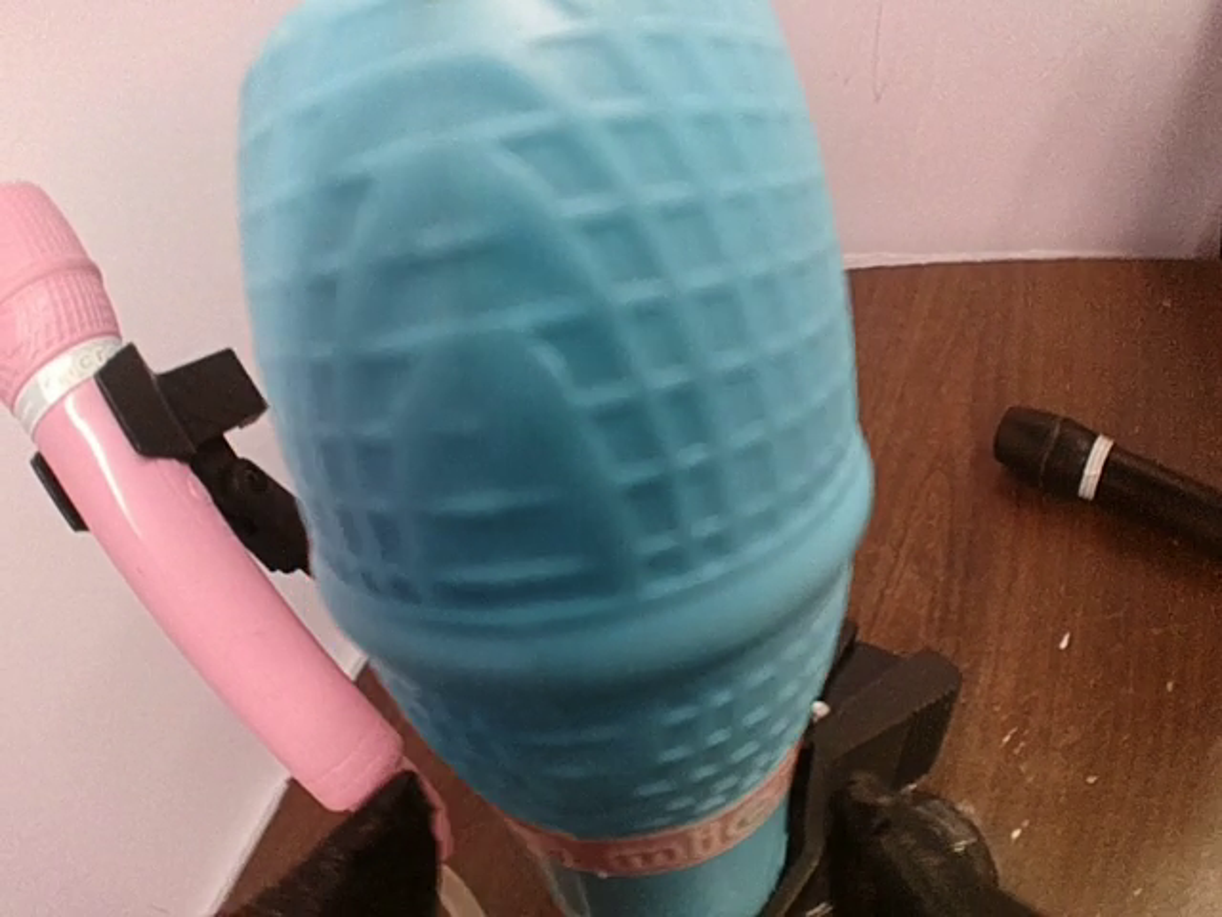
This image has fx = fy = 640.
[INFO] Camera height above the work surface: 33 cm.
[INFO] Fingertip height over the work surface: 24 cm.
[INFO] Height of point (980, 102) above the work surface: 13 cm.
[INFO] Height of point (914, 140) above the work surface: 10 cm.
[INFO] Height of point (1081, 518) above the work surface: 0 cm.
